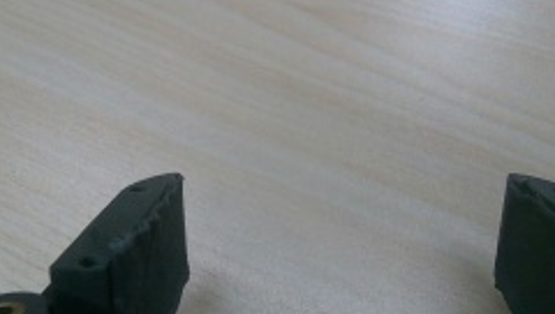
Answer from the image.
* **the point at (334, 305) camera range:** 10.8 cm
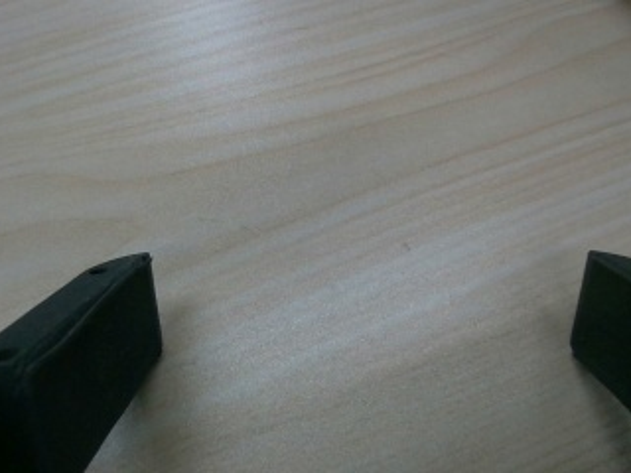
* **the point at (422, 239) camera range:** 13.6 cm
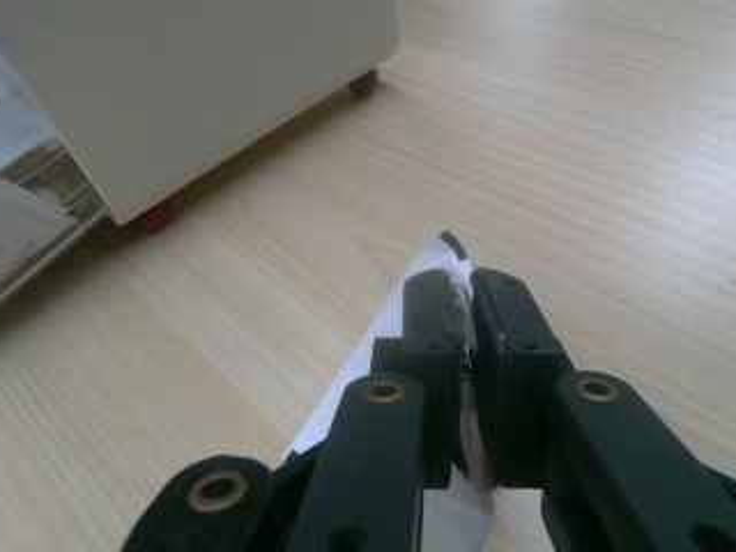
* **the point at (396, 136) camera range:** 23.3 cm
